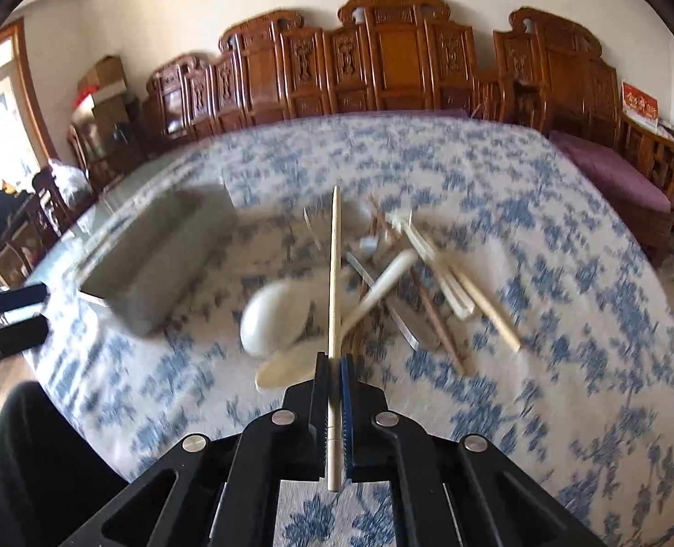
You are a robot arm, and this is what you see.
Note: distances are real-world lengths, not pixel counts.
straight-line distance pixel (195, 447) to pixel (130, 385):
19.8 cm
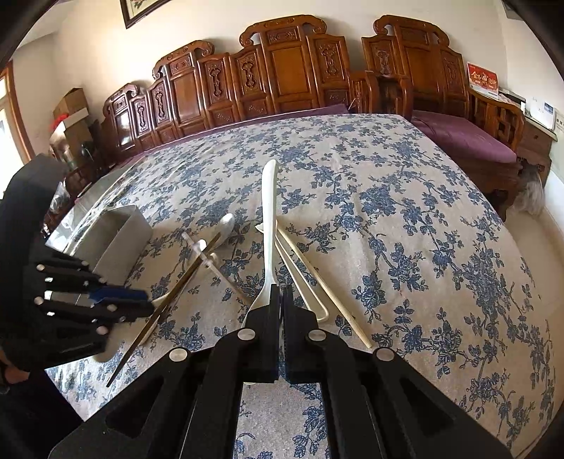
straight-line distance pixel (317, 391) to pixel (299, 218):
19.4 cm
